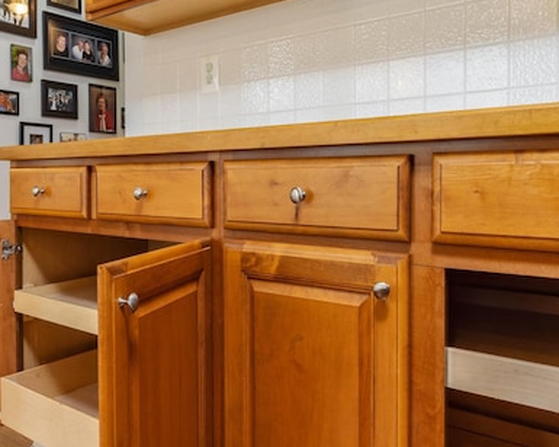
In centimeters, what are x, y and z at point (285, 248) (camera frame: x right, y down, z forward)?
(1, 5, 103)

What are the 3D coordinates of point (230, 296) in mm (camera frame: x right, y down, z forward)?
(-100, 152, 1115)

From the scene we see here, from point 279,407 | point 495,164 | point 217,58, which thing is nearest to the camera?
point 495,164

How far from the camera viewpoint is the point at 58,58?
310 cm

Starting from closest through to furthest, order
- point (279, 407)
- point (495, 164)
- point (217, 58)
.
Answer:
1. point (495, 164)
2. point (279, 407)
3. point (217, 58)

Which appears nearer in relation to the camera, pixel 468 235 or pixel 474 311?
pixel 468 235

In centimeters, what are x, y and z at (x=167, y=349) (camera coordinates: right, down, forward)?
(-20, 23, 100)

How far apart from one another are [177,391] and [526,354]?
645mm

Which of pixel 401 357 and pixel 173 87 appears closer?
pixel 401 357

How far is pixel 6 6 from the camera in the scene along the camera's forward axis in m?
2.79

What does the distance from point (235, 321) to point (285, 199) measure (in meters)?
0.27

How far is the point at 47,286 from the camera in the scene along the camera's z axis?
183 cm

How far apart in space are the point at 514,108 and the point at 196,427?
843 millimetres

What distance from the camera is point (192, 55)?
2019 mm

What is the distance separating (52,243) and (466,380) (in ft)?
4.99

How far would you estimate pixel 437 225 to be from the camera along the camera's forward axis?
85 cm

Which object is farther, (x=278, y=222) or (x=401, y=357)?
(x=278, y=222)

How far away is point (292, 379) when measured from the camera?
39.6 inches

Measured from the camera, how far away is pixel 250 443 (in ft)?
3.51

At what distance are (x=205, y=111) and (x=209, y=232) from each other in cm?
91

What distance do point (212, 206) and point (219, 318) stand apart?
238 mm

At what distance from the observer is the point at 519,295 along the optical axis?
1.23 m

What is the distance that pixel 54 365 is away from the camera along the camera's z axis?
1839mm
